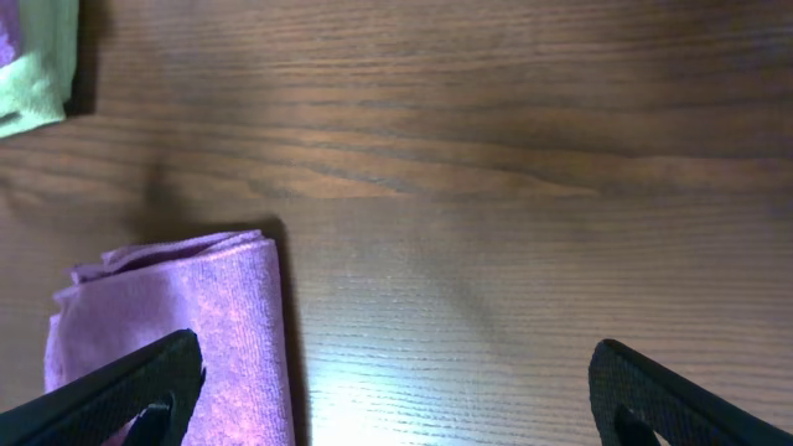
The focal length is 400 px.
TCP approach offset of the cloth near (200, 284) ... 123 millimetres.
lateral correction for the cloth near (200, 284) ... Left.
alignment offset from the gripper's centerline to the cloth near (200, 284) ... 112 millimetres to the left, 58 millimetres down.
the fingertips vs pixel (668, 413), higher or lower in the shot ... Higher.
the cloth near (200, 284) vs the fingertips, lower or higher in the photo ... Higher.
